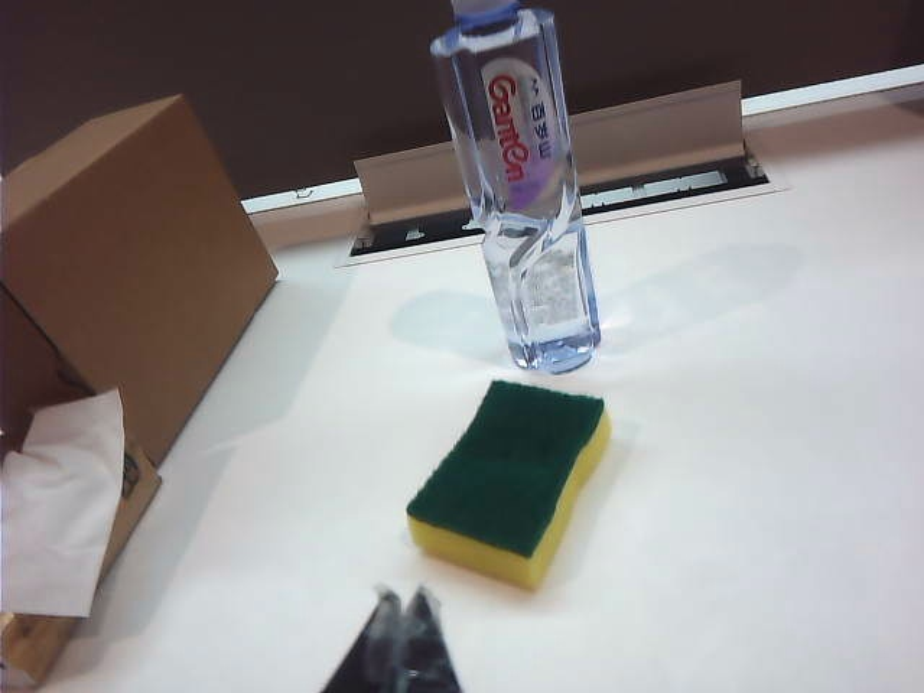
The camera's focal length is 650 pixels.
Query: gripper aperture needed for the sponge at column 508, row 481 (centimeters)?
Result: 6.9 cm.
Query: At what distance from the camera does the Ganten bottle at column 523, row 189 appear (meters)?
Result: 0.341 m.
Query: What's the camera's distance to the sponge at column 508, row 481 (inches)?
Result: 12.8 in.
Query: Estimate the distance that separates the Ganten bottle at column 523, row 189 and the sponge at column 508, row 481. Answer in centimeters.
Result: 14.9 cm.
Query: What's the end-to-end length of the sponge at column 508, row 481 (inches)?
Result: 4.2 in.
